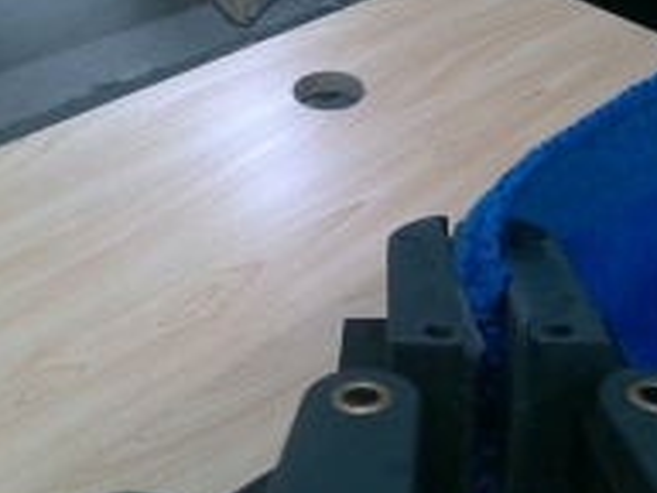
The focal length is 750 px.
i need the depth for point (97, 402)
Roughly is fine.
Around 34 centimeters

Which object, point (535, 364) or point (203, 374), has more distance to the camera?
Point (203, 374)

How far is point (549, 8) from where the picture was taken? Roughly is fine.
Around 59 centimeters

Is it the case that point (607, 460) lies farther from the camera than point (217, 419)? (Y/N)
N

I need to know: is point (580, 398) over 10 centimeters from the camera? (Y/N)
N

